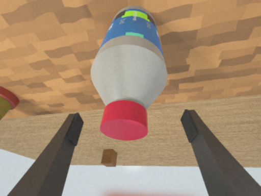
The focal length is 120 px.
What is the depth value of the bottle at (129, 73)? A rough figure will do. Reply in plain English.
That's 3 in.
i need the depth for the surface at (209, 51)
A rough figure will do. Reply in plain English.
Close to 7 in.
Of the surface at (162, 43) and the surface at (257, 125), which sits deeper in the scene? Reply in plain English.
Farther: the surface at (257, 125)
The surface at (110, 143) vs the surface at (249, 134): how much deeper into the scene is the first? A rough figure will do. Reply in plain English.
Approximately 26 in.
Checking: how far is the bottle at (129, 73) from the surface at (209, 51)? A rough figure will do. Reply in plain English.
Approximately 7 in.
Say the depth of the surface at (185, 36). A rough figure will do. Reply in plain English.
The camera is 7 in from the surface at (185, 36).
